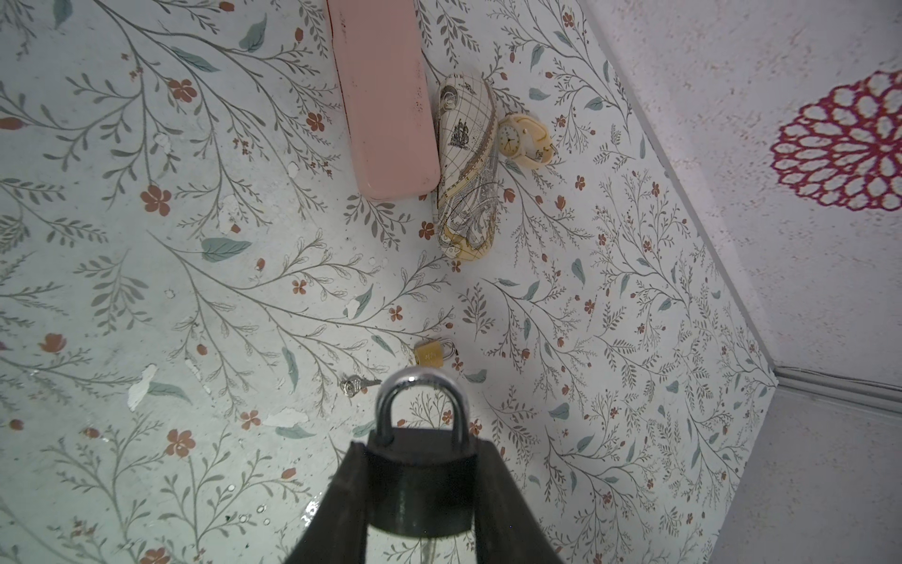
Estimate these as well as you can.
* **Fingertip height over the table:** 194 mm
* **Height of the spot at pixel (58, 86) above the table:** 0 mm
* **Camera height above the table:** 279 mm
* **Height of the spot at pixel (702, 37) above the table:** 63 mm
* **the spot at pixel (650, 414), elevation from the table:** 0 mm
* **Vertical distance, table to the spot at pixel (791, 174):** 89 mm
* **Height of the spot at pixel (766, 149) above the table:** 77 mm
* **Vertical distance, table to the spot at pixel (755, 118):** 78 mm
